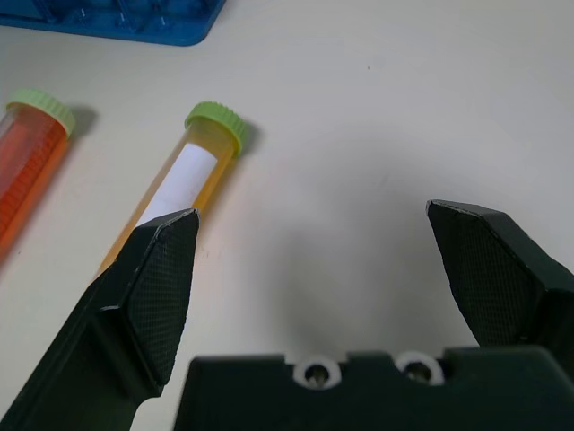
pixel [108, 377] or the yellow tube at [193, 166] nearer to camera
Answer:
pixel [108, 377]
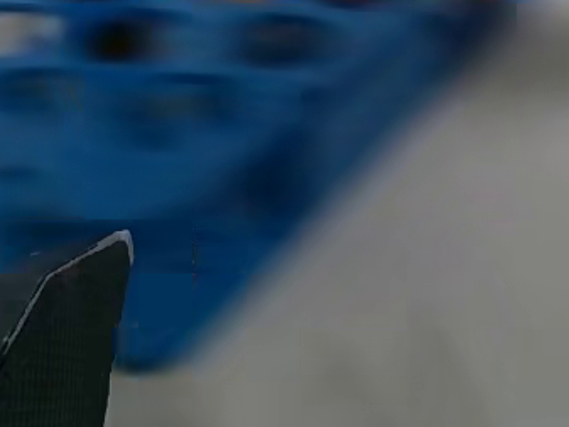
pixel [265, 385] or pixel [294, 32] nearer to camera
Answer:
pixel [265, 385]
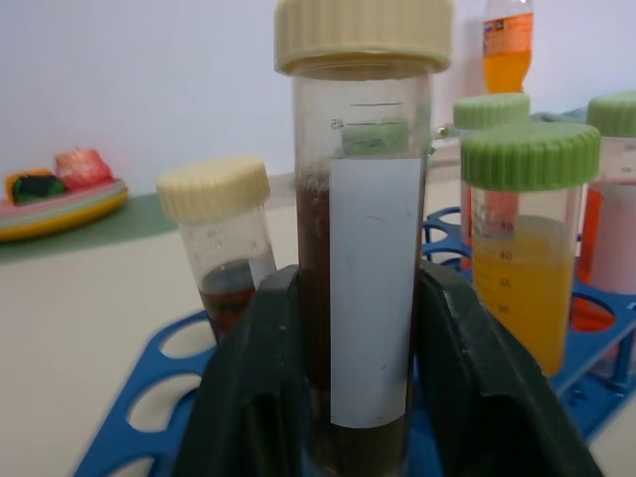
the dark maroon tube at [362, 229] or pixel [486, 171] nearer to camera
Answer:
the dark maroon tube at [362, 229]
